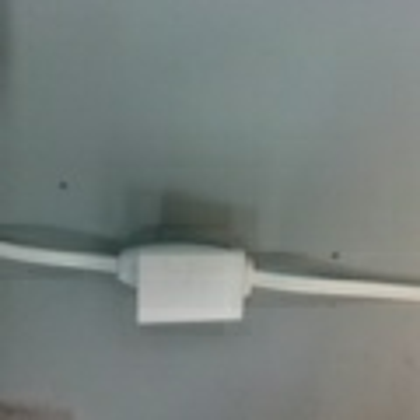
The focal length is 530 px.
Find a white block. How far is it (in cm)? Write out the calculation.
Pixel: (176, 285)
Edges: (138, 285), (243, 285)
Size in pixels = 243 - 138 = 105 px
Real size ≈ 4.2 cm
Depth = focal length × real size / size in pixels = 530 × 4.2 / 105 = 21.2 cm
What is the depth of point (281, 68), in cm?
21.6
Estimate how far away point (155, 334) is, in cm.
25.1
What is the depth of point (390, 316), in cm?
24.7
